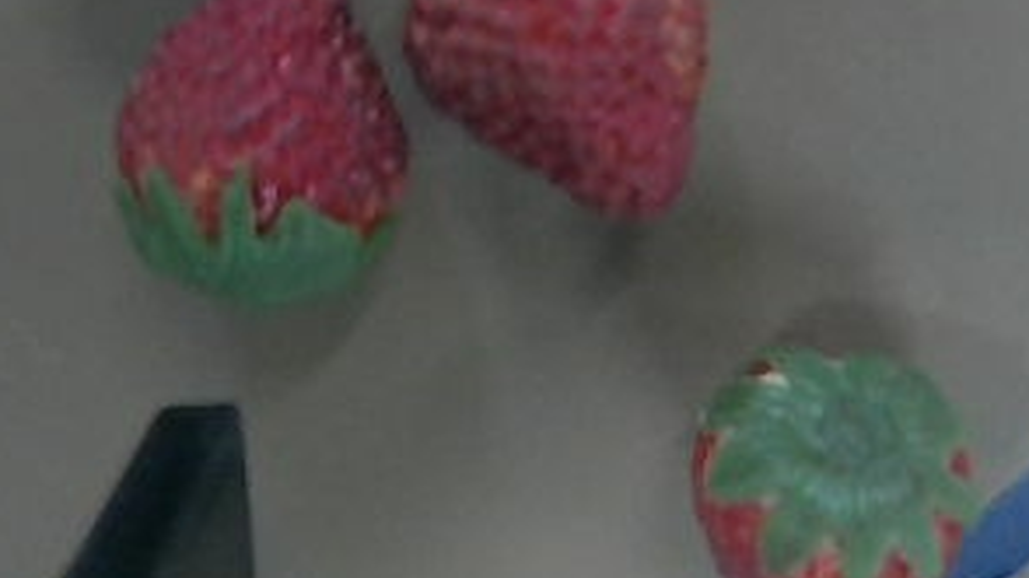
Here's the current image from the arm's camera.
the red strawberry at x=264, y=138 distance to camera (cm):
16.9
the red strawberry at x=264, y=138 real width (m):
0.030
